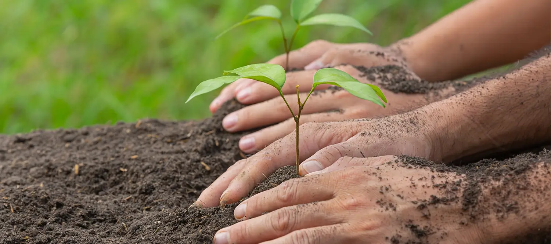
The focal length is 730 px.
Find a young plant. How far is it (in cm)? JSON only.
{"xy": [278, 83], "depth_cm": 51.2}
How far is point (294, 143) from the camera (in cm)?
60.3
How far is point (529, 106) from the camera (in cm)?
64.1
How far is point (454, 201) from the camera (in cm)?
52.0
